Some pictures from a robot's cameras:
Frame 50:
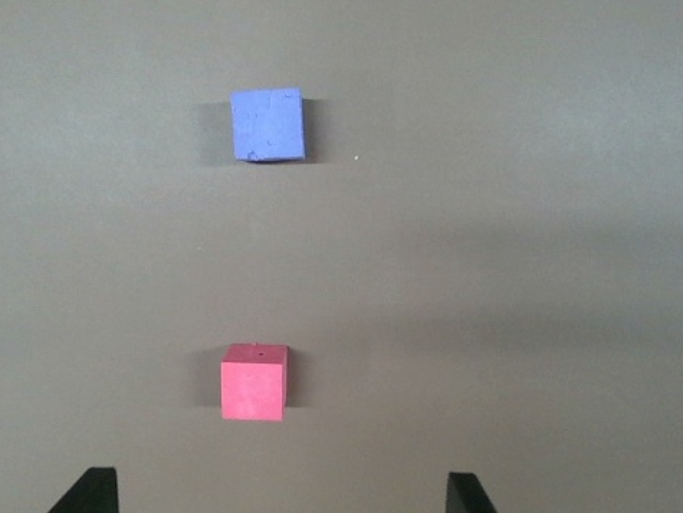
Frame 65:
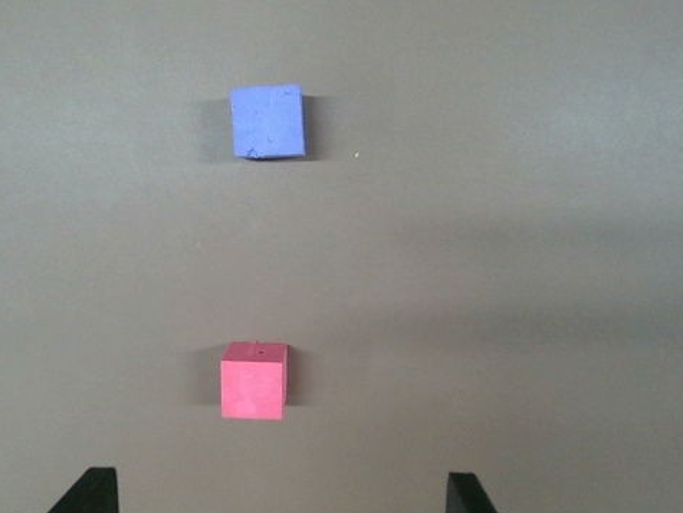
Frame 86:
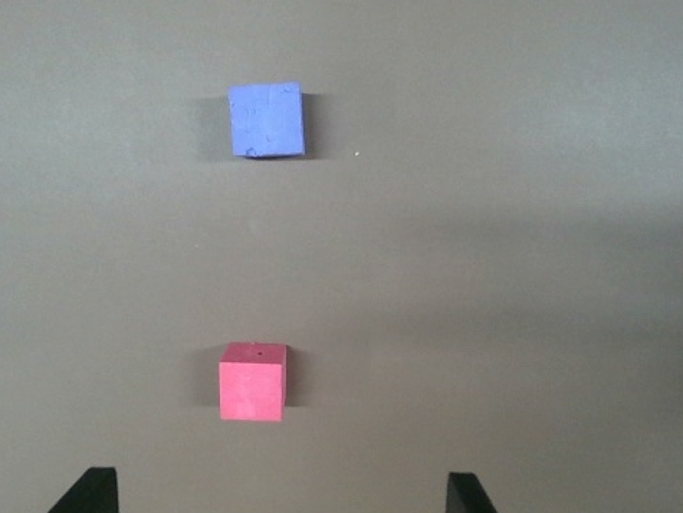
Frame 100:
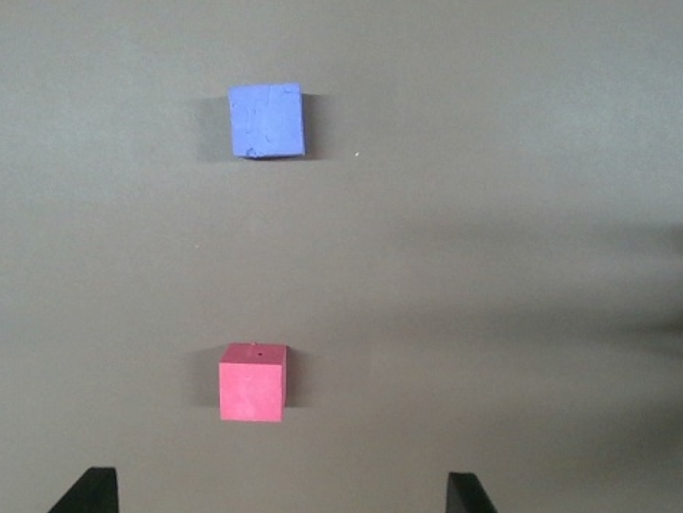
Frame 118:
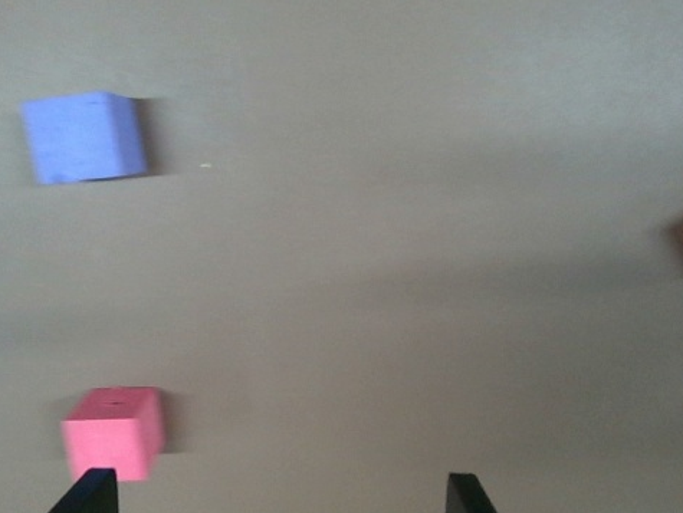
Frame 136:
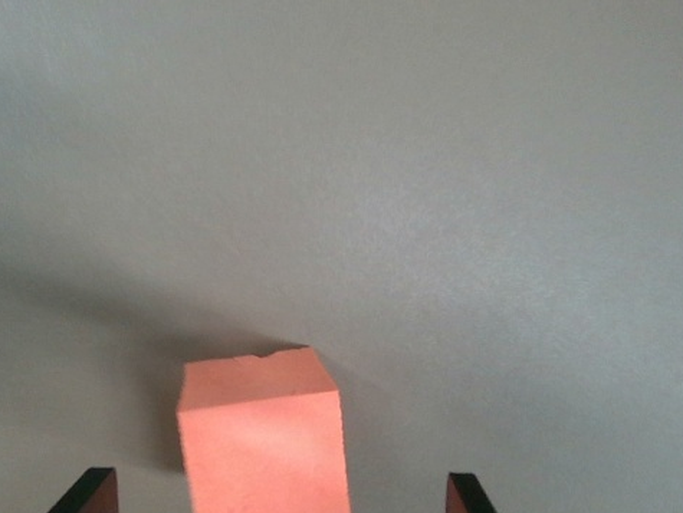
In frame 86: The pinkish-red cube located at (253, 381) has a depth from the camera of 523 mm.
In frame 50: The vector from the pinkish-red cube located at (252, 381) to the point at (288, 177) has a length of 205 mm.
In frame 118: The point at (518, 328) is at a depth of 500 mm.
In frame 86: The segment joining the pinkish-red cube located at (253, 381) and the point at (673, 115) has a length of 476 mm.
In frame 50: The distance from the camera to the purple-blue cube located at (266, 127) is 499 mm.
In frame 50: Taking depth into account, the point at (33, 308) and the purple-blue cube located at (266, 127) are 319 mm apart.
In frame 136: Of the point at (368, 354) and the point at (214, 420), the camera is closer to the point at (214, 420).
